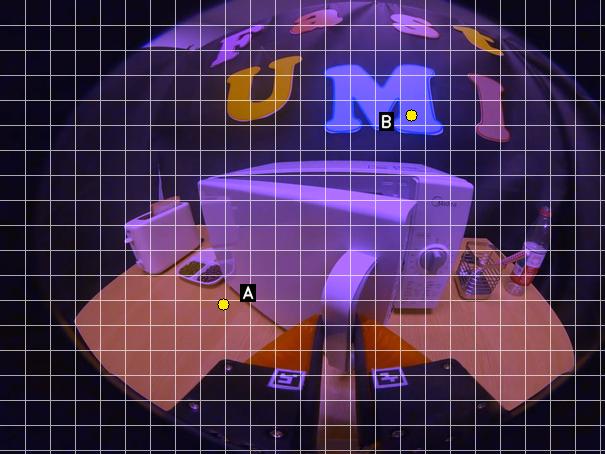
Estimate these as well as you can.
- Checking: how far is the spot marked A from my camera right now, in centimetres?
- 35.0 cm
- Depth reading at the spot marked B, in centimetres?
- 43.4 cm
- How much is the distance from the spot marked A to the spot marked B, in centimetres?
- 69.2 cm
